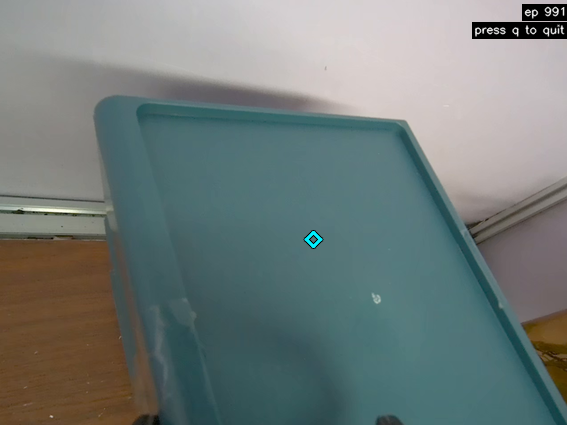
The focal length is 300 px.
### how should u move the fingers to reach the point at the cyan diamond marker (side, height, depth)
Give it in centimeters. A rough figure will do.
2 centimetres to the right / 2 centimetres up / 6 centimetres forward

